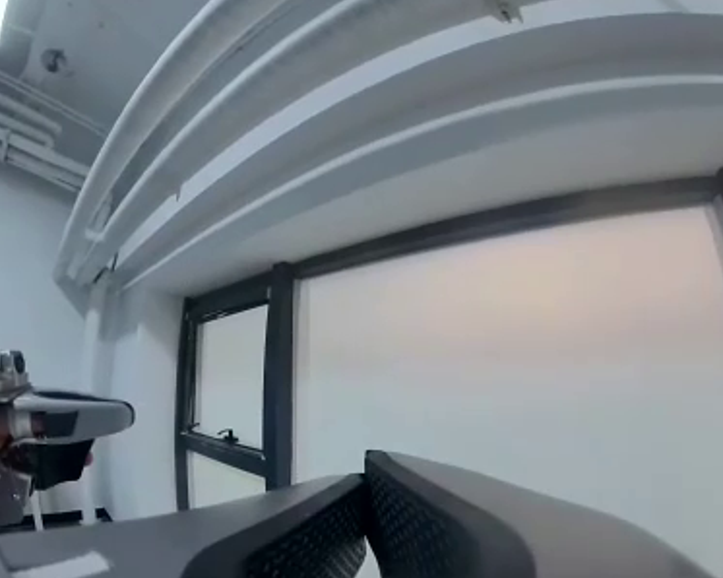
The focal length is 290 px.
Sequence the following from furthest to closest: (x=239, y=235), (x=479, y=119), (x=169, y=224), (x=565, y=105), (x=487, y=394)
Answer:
(x=169, y=224) > (x=239, y=235) > (x=487, y=394) > (x=479, y=119) > (x=565, y=105)

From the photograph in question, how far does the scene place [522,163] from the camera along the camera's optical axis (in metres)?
0.682

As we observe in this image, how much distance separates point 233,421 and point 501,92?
173.1cm

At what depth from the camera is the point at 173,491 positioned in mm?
1405

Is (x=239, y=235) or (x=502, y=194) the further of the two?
(x=239, y=235)

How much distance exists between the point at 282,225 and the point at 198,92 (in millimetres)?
501

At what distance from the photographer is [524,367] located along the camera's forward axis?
76.9 cm

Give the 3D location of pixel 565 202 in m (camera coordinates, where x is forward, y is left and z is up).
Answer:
(0.774, -0.607, 0.277)

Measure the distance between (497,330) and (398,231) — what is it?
0.483m

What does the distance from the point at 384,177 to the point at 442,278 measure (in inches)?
15.82

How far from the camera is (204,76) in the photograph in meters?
0.707

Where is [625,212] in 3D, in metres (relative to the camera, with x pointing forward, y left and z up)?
(0.709, -0.796, 0.261)

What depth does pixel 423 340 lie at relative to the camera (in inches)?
37.95

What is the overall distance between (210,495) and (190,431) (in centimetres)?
40.2

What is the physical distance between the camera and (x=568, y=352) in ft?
2.343

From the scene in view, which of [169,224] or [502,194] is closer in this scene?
[502,194]

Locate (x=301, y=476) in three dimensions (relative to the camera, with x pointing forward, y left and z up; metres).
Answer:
(1.069, 0.262, -0.779)

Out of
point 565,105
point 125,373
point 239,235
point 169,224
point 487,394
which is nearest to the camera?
point 565,105

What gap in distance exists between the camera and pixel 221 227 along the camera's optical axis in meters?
1.222

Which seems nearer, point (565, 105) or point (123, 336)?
point (565, 105)

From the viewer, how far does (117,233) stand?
1.299m

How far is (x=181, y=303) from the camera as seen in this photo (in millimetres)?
1760

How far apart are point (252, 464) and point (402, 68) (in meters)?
1.572
